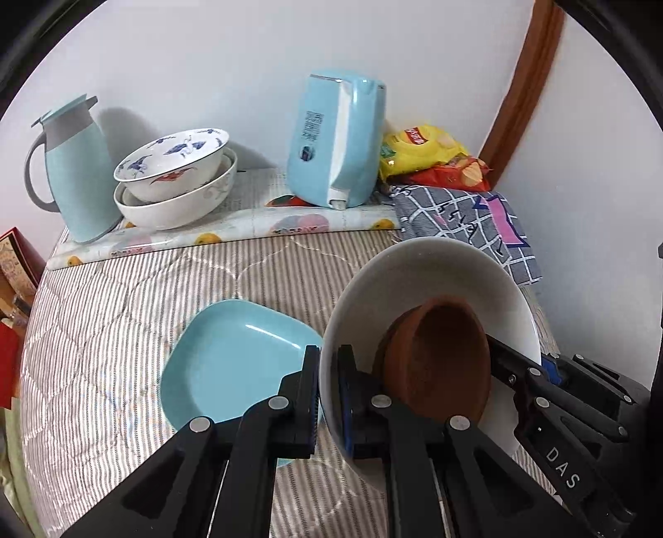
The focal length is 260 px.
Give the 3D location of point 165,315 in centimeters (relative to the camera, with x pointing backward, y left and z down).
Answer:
(-25.5, 18.9, 3.2)

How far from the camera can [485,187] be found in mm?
344

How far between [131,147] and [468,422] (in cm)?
56.0

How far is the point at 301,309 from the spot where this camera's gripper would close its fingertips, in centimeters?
15.9

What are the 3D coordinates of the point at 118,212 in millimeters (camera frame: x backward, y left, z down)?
(-313, 358, -128)

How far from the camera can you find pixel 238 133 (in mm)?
374

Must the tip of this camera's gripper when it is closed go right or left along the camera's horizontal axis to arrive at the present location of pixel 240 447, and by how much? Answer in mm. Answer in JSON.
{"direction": "left", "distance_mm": 23}

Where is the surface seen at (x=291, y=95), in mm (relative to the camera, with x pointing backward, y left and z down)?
(-342, 62, -329)

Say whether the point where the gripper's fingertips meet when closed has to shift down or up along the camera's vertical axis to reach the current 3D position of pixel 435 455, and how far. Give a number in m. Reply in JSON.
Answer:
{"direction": "down", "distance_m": 0.019}

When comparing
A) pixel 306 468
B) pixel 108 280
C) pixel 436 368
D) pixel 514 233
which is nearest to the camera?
pixel 436 368

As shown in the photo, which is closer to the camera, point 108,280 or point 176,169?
point 176,169

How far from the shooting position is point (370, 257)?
1.135 ft

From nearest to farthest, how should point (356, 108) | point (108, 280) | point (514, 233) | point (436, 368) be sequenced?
point (436, 368) → point (356, 108) → point (108, 280) → point (514, 233)

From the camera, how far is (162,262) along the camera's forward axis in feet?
0.96

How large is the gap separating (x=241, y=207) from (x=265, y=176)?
9.7cm

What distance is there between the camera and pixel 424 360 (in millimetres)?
123

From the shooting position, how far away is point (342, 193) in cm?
34.3

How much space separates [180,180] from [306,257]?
0.631 ft

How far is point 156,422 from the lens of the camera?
18.9 cm

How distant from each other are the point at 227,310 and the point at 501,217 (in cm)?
44.9

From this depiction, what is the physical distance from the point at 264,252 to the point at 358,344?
234mm

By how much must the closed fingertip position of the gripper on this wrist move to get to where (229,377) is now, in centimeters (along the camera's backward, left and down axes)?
(-8.6, 9.1, 4.9)

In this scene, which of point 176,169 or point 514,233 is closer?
point 176,169

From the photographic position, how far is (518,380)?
9.6 cm

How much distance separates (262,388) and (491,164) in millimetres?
692

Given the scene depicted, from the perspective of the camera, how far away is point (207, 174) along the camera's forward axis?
0.28 meters

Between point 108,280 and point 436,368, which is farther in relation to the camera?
point 108,280
